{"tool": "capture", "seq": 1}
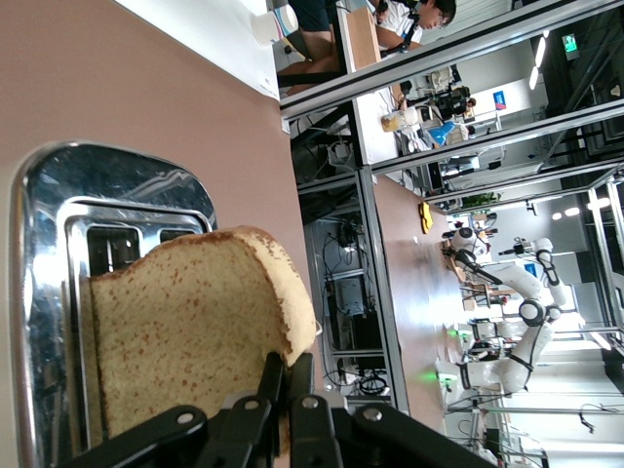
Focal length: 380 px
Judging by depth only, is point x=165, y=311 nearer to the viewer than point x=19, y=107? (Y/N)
Y.
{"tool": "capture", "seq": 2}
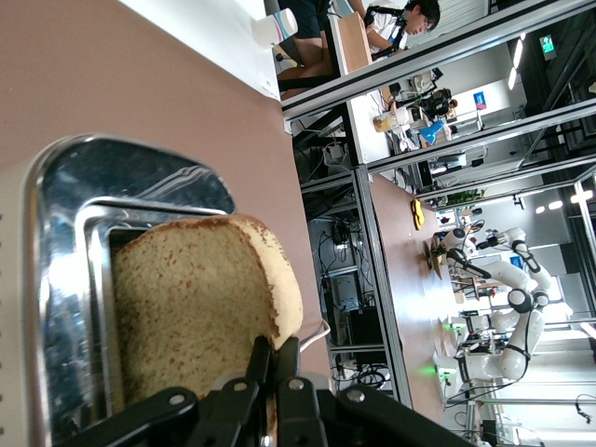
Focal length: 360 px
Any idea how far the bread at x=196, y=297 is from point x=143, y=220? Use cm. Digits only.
5.6
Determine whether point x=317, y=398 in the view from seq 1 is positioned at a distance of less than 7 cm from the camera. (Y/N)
N.
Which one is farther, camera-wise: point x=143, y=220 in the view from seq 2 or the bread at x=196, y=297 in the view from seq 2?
point x=143, y=220 in the view from seq 2
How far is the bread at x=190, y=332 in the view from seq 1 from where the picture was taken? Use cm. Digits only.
16.8
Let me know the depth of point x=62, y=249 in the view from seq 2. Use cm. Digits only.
15.1
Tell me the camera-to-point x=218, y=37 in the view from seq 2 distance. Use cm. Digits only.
63.4
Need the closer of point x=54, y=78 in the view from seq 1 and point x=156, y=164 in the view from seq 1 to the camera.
point x=156, y=164 in the view from seq 1
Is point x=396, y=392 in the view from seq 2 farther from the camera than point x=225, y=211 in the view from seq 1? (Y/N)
Y.
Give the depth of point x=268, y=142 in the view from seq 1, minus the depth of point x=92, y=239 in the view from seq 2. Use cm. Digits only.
58.8
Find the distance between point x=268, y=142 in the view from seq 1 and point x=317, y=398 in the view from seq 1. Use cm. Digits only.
68.1
